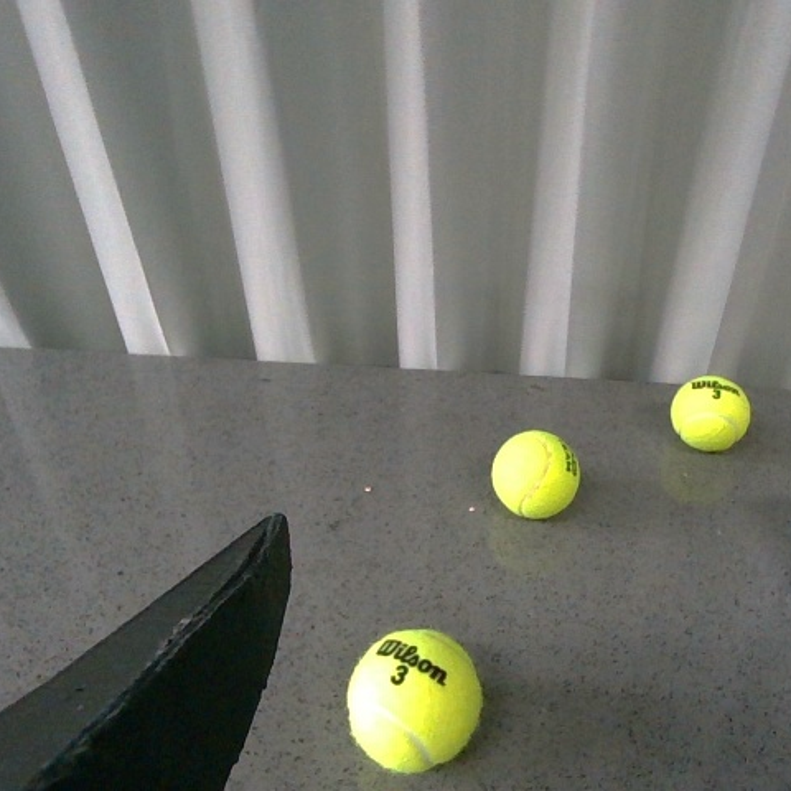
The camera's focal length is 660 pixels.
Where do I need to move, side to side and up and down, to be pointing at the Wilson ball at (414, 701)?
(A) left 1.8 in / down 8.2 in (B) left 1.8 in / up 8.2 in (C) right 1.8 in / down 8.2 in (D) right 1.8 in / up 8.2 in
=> A
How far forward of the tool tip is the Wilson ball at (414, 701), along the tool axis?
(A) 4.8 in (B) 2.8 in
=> A
